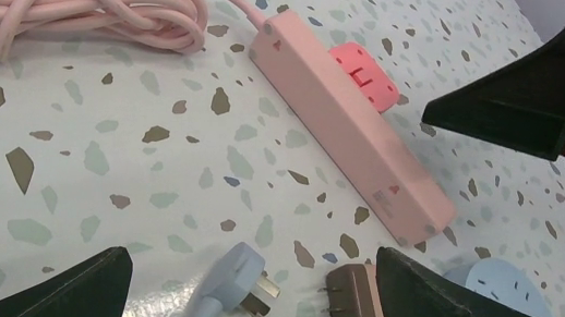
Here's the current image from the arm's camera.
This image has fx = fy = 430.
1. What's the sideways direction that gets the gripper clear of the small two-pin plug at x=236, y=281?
right
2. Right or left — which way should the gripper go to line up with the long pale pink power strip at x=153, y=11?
left
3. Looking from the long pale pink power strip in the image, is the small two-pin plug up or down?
down
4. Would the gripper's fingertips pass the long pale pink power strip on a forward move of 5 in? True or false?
False
